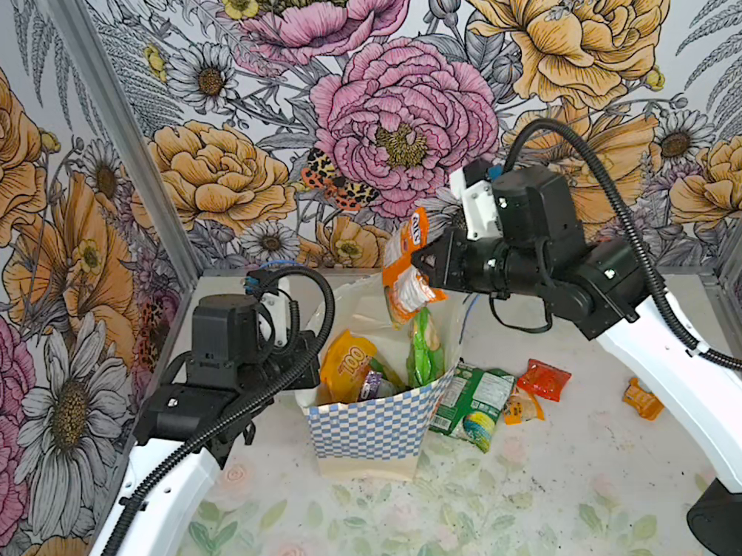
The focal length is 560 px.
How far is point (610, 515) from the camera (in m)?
0.897
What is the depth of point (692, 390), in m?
0.476
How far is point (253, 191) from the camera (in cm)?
110.2
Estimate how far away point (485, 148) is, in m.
1.041
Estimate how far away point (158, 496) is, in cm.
45.5
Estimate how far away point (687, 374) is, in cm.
47.3
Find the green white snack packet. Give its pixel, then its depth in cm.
(470, 402), 98.5 cm
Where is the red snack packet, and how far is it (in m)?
(545, 381), 1.012 m
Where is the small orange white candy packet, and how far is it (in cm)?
(522, 406), 99.1 cm
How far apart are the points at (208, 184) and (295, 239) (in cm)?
20.0
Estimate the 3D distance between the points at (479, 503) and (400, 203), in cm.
59.6
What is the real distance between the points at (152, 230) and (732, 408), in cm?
105.7
